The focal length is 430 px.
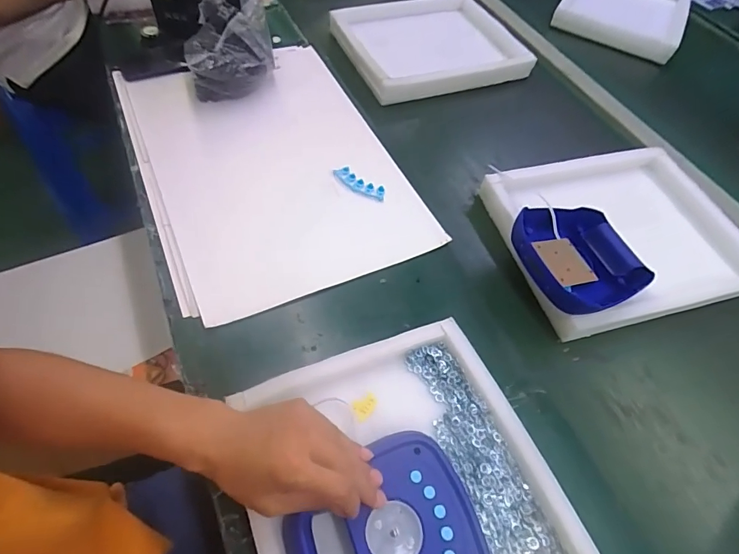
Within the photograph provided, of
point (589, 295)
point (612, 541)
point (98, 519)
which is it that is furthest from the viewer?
point (589, 295)

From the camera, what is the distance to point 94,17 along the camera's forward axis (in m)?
0.892

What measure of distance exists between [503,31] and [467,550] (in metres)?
1.105

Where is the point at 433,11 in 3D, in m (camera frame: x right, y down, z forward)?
(0.147, -0.622, 1.005)

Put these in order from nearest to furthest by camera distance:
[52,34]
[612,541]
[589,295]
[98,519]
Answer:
[98,519] < [612,541] < [589,295] < [52,34]

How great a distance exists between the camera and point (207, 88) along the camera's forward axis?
757 millimetres

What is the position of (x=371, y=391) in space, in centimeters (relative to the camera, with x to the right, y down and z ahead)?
(0.2, 13.3, 49.8)

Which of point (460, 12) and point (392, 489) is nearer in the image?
point (392, 489)

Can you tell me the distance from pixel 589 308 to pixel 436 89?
0.526m

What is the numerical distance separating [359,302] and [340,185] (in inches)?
8.74

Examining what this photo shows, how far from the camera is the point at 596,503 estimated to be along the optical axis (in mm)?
482

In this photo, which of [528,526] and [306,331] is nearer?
[528,526]

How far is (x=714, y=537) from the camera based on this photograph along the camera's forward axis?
0.489 metres

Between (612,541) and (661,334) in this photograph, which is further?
(661,334)

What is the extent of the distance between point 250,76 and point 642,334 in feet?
2.479

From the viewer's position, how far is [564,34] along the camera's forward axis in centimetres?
109.1

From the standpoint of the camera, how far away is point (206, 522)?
1.788 feet

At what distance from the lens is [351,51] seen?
89.1 cm

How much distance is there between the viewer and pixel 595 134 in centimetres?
97.5

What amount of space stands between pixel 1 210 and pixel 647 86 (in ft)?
7.993

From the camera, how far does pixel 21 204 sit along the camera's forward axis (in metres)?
1.846

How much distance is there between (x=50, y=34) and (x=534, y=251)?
42.37 inches

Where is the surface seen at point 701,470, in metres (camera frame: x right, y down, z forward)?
(0.399, 0.233, 0.528)
